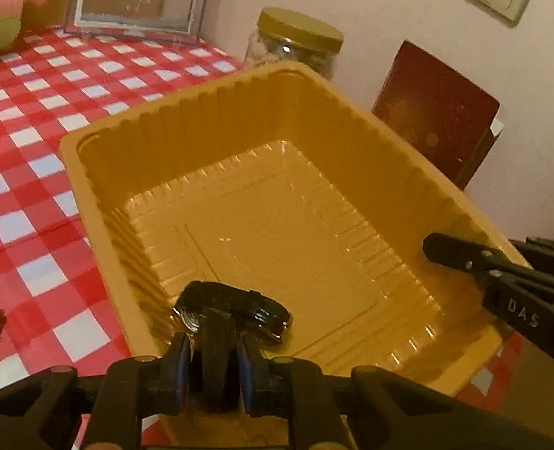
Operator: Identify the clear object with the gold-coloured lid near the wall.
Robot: It is a jar with a lid.
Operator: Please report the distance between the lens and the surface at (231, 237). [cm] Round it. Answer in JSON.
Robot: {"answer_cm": 27}
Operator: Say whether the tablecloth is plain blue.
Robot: No, it isn't.
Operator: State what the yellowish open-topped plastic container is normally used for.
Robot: Holding or carrying items.
